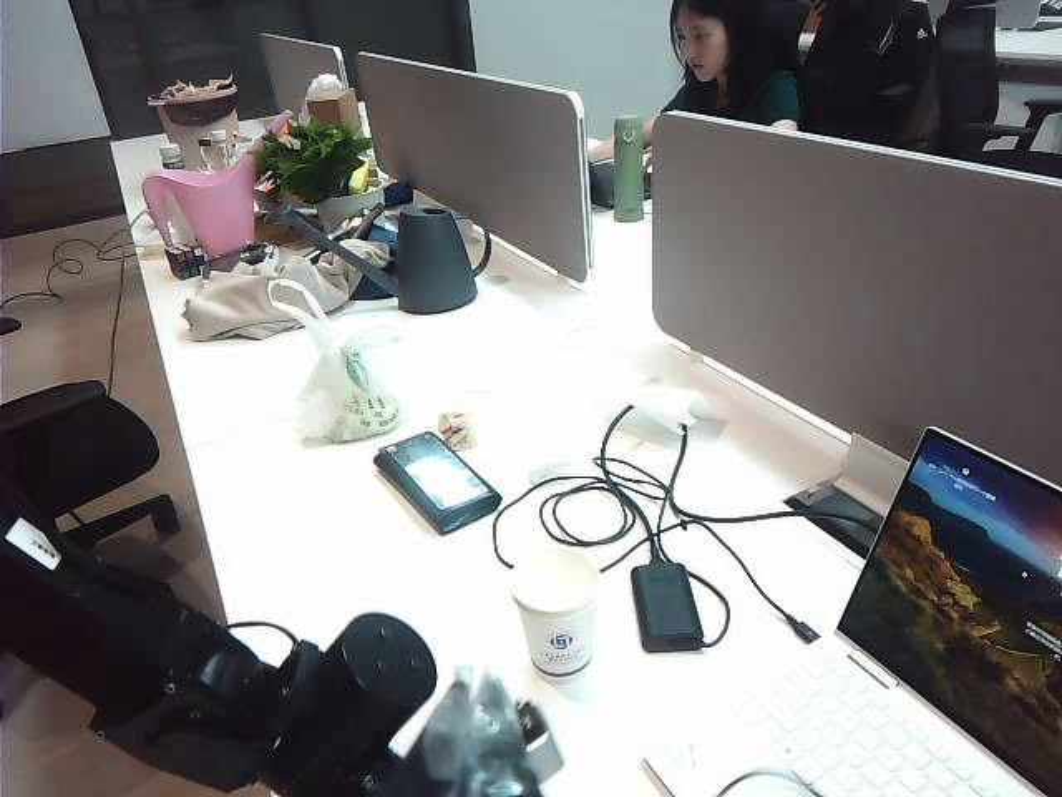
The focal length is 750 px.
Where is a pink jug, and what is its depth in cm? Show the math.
Pixel: (216, 200)
Edge pixels: (197, 171), (213, 256)
Size in pixels = √((213 − 197)² + (256 − 171)²) = 86 px
Physical size ≈ 17.0 cm
Distance = focal length × physical size / size in pixels = 750 × 17.0 / 86 = 148.3 cm
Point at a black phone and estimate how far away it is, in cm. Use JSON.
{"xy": [422, 465], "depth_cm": 89.9}
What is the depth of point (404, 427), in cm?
102.0
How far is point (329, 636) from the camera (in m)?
0.707
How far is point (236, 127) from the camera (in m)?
2.127
